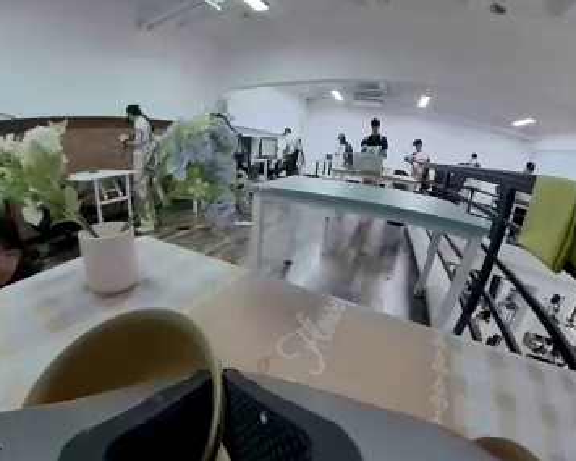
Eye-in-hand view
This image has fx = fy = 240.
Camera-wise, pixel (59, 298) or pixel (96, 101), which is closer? pixel (59, 298)
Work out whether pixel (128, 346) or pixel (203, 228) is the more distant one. pixel (203, 228)
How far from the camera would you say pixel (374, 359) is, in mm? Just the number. 255
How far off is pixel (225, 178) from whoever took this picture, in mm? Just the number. 277
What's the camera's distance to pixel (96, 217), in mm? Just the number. 1807
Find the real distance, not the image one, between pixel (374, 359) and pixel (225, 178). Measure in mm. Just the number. 265
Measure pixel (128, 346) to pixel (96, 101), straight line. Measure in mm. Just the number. 3320
